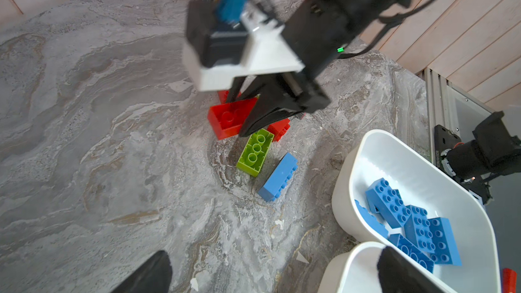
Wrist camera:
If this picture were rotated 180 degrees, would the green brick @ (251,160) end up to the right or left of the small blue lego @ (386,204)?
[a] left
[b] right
[b]
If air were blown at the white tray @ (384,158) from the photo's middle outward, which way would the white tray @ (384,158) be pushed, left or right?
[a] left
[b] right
[b]
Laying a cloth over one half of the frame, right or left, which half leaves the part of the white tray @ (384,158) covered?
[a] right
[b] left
[a]
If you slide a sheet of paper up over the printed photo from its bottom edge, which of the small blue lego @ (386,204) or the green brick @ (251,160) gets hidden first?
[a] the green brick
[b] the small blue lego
[b]
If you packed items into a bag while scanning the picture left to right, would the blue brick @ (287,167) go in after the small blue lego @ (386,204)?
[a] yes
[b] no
[b]
